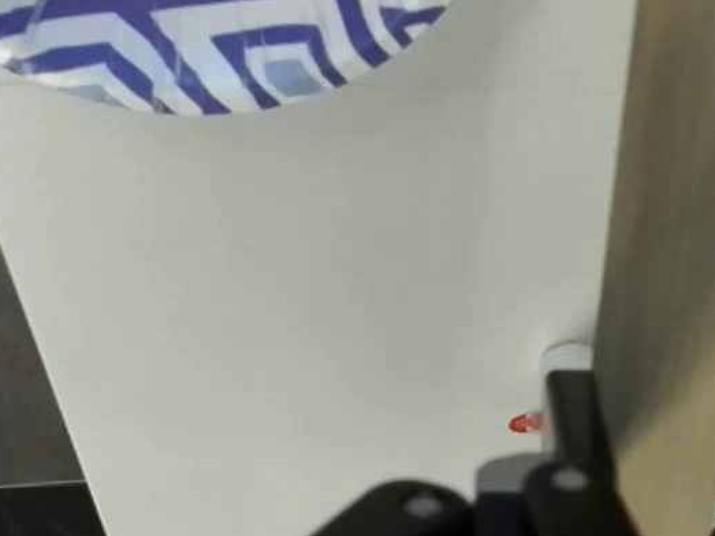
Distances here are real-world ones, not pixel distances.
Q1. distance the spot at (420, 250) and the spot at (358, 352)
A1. 60 mm.

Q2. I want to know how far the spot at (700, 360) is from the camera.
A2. 155 mm.

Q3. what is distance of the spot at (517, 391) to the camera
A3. 423 mm.

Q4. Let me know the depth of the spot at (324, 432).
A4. 437 mm.

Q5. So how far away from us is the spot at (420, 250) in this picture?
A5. 359 mm.

